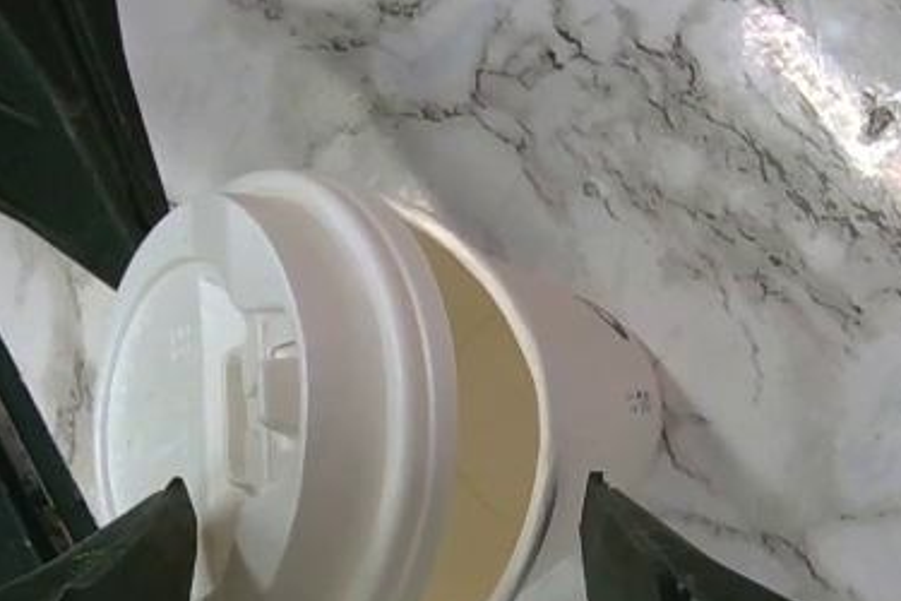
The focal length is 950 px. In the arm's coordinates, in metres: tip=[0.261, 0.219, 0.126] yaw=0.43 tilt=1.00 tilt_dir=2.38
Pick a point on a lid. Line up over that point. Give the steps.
Lid: at (282, 359)
Spot straight below the gripper: (386, 512)
Error right in the picture: about -0.005 m
Error up in the picture: about 0.023 m
Picture right, in the arm's axes = (cos(yaw), sin(yaw)) = (cos(0.43), sin(0.43)) = (0.909, 0.417)
Picture up, in the arm's axes = (-sin(yaw), cos(yaw)) = (-0.417, 0.909)
Move = error right * picture right + error up * picture up = -0.005 * (0.909, 0.417) + 0.023 * (-0.417, 0.909) = (-0.014, 0.019) m
New position = tip + move = (0.261, 0.219) + (-0.014, 0.019) = (0.247, 0.238) m
Length of the move = sqrt((-0.014)^2 + 0.019^2) = 0.024 m
Lined up already (within 0.02 m)? 0.024 >= 0.02, so no
